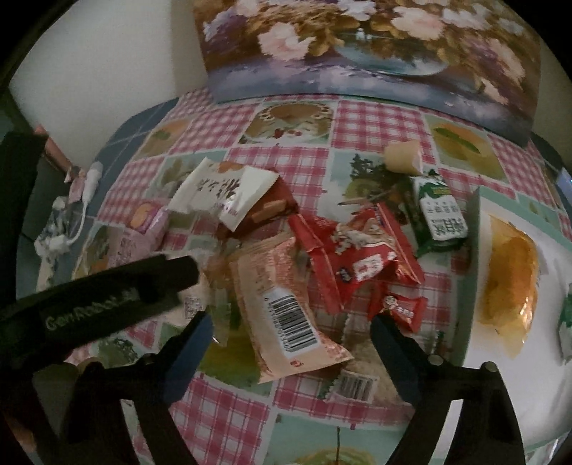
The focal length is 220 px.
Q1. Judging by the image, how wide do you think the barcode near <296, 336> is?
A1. roughly 0.7 in

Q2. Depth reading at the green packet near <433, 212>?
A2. roughly 5.6 in

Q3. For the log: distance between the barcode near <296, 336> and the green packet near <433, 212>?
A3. roughly 5.3 in

